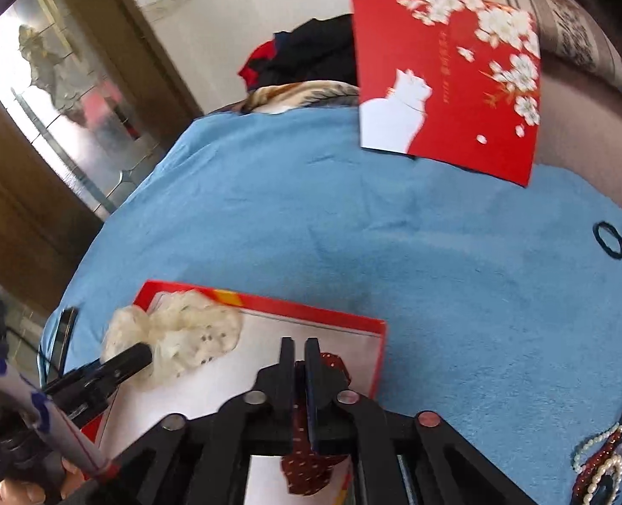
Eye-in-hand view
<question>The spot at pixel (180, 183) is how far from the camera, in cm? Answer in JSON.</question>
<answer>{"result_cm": 40.6}</answer>
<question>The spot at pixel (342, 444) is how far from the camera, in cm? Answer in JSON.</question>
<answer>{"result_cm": 6.0}</answer>
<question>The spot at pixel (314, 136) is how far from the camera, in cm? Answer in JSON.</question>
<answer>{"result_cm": 35.9}</answer>
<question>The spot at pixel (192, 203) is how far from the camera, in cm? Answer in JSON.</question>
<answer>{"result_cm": 34.5}</answer>
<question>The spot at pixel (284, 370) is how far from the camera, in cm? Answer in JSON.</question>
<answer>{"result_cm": 9.1}</answer>
